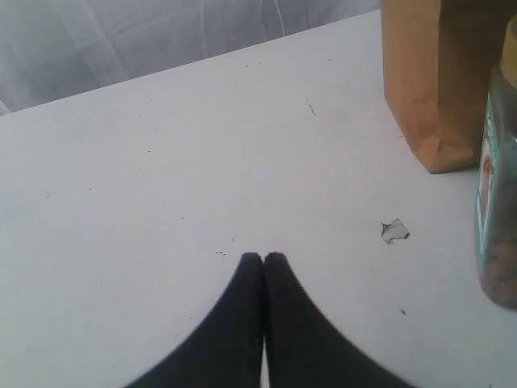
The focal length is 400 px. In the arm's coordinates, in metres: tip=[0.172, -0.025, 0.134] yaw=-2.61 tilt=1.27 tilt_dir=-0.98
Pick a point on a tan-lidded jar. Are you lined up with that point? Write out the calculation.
Tan-lidded jar: at (497, 201)
Going straight down, the gripper lands: below the picture
Offset right in the picture ≈ 0.108 m
Offset up in the picture ≈ 0.072 m
Picture right, in the arm's axes = (cos(yaw), sin(yaw)) = (cos(-2.61), sin(-2.61)) = (-0.862, -0.507)
Picture up, in the arm's axes = (-sin(yaw), cos(yaw)) = (0.507, -0.862)
Move = offset right × picture right + offset up × picture up = 0.108 × (-0.862, -0.507) + 0.072 × (0.507, -0.862) = (-0.057, -0.117) m
Target = tip + move = (0.172, -0.025) + (-0.057, -0.117) = (0.115, -0.142) m
Distance to move = √((-0.057)² + (-0.117)²) = 0.130 m
Lined up (within 0.02 m)? 0.130 ≥ 0.02, so no
